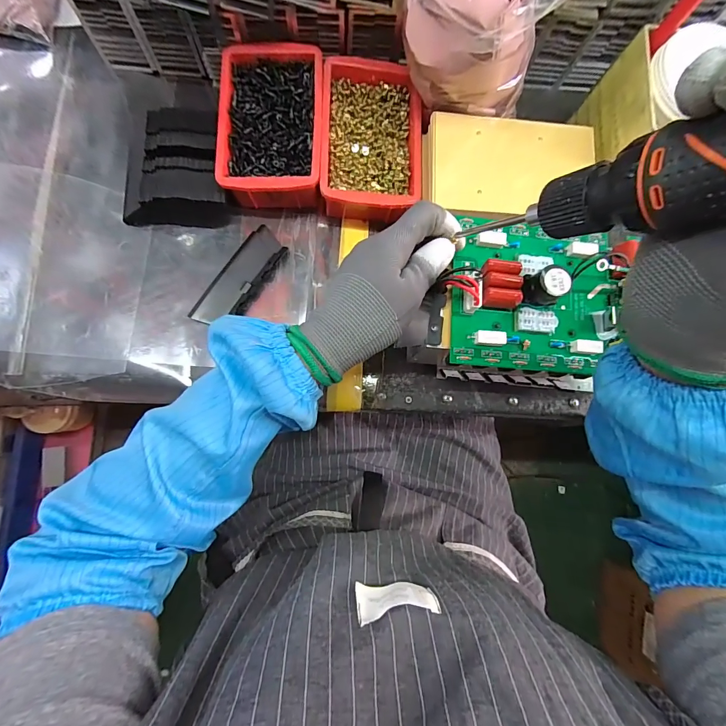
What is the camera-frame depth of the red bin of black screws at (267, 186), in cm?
36.9
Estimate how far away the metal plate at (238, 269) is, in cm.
37.2
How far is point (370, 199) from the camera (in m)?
0.350
